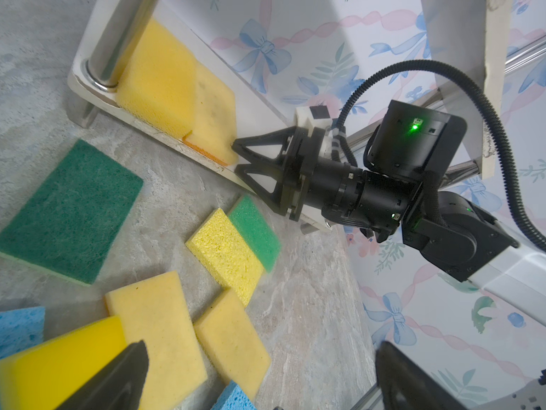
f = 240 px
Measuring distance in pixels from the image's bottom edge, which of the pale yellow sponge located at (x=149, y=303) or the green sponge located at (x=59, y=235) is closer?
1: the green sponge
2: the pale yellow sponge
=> 2
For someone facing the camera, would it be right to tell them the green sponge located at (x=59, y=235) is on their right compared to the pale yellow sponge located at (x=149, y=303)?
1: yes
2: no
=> 1
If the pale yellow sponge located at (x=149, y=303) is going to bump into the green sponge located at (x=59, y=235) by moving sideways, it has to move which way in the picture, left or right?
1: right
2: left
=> 2
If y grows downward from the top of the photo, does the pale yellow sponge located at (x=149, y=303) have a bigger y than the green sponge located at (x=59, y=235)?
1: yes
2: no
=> 1
